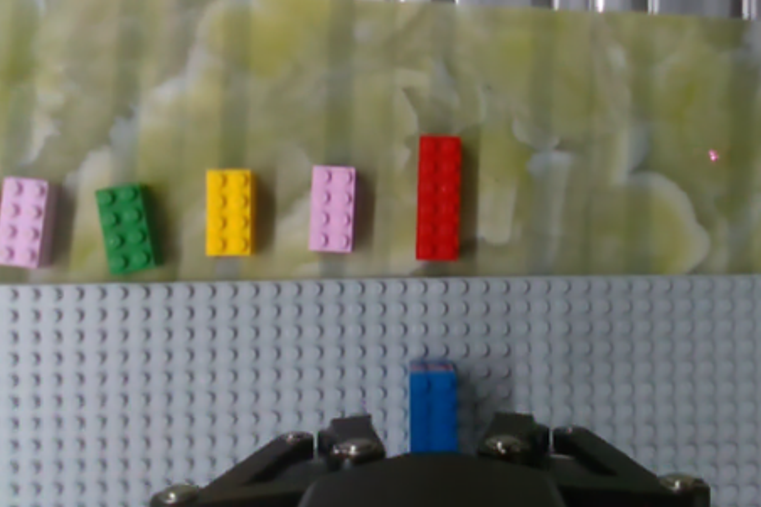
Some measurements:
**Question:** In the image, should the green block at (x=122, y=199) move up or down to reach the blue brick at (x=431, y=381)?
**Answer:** down

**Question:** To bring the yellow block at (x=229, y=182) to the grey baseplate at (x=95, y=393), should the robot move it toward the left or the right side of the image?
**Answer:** left

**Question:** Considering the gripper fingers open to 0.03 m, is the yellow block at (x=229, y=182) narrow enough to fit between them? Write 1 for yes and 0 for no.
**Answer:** 1

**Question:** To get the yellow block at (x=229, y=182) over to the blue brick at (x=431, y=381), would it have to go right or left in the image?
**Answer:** right

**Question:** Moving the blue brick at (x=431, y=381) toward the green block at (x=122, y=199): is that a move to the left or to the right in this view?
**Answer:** left

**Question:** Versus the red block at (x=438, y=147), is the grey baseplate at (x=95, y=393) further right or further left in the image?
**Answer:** left

